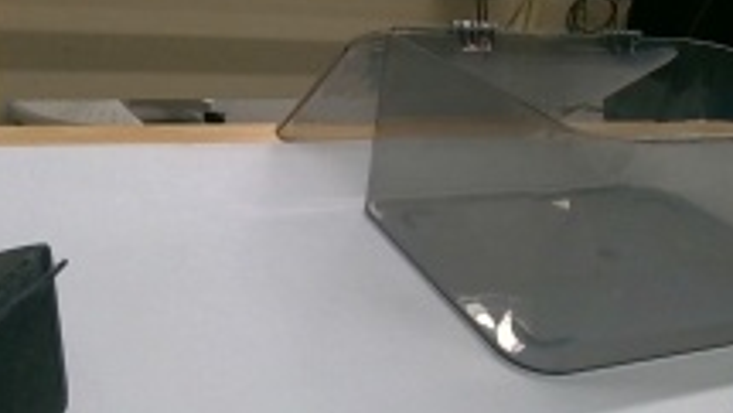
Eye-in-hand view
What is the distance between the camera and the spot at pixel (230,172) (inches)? Maybe 17.1 inches.
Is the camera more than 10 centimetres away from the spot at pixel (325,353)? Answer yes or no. Yes.
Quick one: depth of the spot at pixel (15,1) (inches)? The depth is 51.0 inches.
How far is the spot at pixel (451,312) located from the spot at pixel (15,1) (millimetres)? About 1249 millimetres.
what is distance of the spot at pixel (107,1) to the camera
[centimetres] It's roughly 135.8 centimetres from the lens.
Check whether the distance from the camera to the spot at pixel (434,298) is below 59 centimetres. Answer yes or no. Yes.
